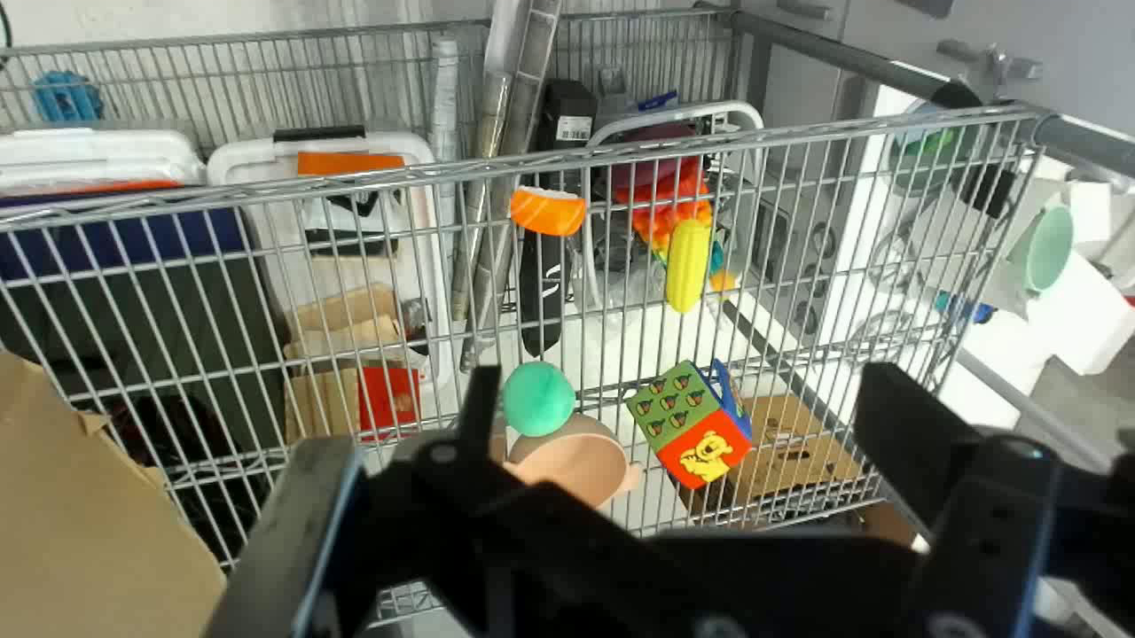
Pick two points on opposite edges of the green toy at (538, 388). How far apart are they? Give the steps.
Real span ≈ 7.0 cm
Endpoints: (538, 361), (538, 436)
Span in pixels = 436 - 361 = 75 px
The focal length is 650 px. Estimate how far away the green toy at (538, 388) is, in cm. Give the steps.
Depth = focal length × real span / span in pixels = 650 × 7.0 / 75 = 60.7 cm
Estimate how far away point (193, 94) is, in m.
0.965
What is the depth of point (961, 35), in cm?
70.8
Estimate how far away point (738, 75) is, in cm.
113.2
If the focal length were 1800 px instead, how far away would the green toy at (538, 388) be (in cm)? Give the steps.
Depth = focal length × real span / span in pixels = 1800 × 7.0 / 75 = 168.0 cm
